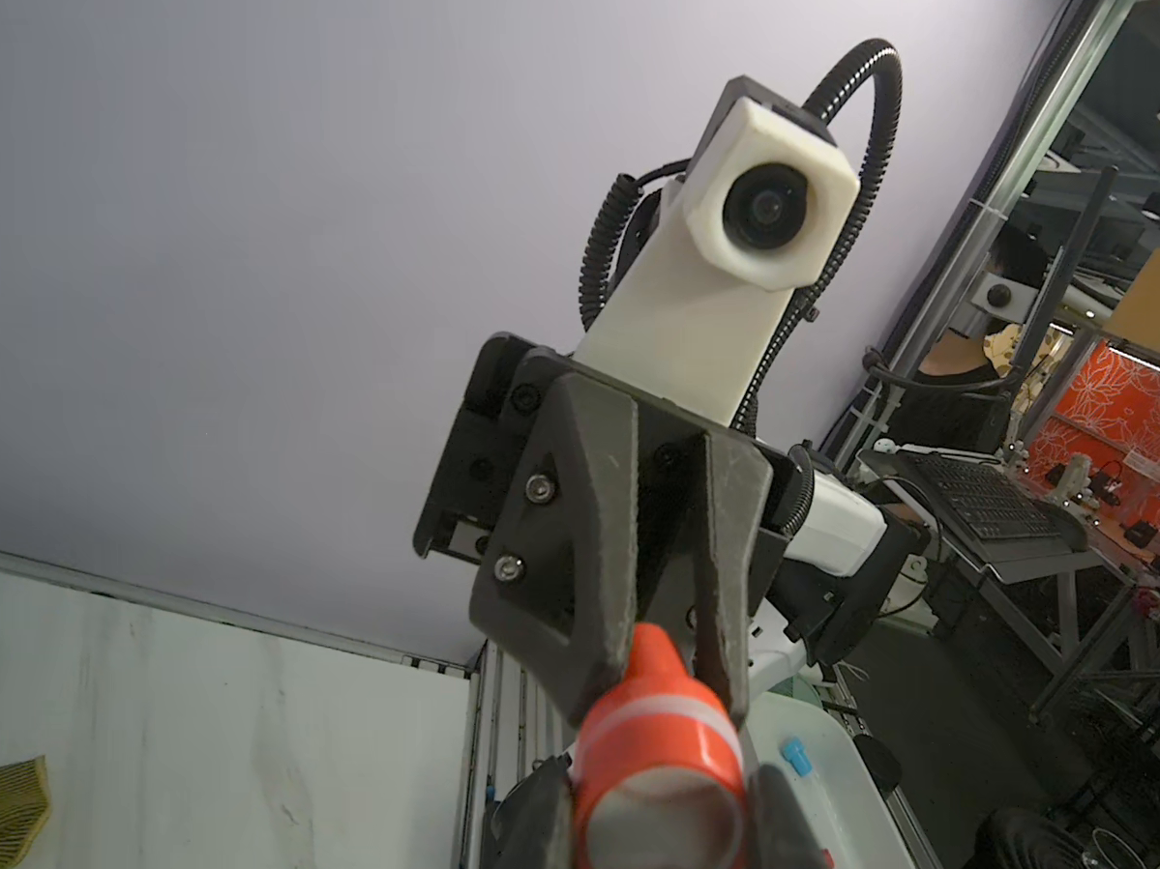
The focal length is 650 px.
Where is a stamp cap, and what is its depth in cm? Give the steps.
Position in the image: (662, 767)
Edge pixels: (572, 771), (742, 768)
Apparent size = √((742 − 572)² + (771 − 768)²) = 170 px
Actual size ≈ 2.3 cm
Depth = focal length × actual size / apparent size = 650 × 2.3 / 170 = 8.8 cm
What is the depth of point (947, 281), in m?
0.69
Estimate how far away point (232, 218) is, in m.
0.56
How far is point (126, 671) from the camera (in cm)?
55.8
